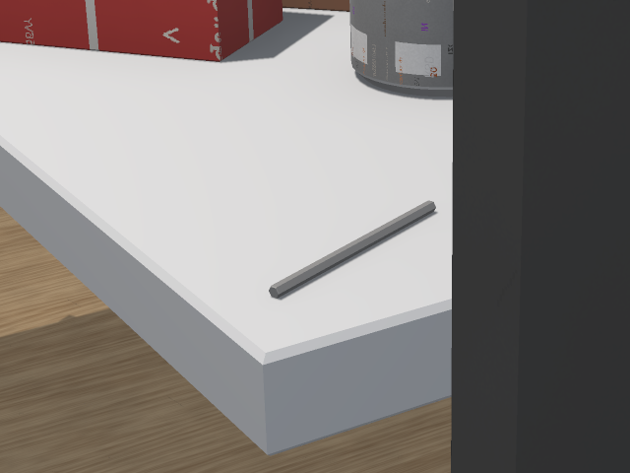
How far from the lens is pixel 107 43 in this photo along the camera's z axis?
634 mm

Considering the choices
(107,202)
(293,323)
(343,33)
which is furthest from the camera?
(343,33)

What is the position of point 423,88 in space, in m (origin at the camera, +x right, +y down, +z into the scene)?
(0.040, -0.055, 0.564)

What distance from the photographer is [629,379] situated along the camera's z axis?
0.914ft

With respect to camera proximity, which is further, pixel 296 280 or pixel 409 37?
pixel 409 37

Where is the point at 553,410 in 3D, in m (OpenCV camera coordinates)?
(0.042, 0.031, 0.271)

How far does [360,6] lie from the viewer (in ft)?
1.87

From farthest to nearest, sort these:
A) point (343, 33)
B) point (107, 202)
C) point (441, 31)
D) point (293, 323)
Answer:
point (343, 33) > point (441, 31) > point (107, 202) > point (293, 323)

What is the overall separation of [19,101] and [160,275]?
0.568 ft

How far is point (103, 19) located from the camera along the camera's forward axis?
0.63 metres

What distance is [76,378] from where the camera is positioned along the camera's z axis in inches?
68.36

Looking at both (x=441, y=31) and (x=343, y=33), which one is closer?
(x=441, y=31)

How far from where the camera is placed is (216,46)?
2.017ft

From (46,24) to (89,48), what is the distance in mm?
21

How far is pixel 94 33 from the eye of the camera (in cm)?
63.4

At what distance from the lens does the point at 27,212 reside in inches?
20.84

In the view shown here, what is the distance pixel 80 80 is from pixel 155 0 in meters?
0.05

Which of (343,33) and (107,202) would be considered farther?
(343,33)

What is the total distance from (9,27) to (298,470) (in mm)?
958

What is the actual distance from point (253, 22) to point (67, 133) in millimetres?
128

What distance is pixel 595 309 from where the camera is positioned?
26.8 centimetres

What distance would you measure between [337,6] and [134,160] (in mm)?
197

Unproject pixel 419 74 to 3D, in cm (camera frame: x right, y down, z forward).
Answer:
(3.8, -5.9, 56.2)
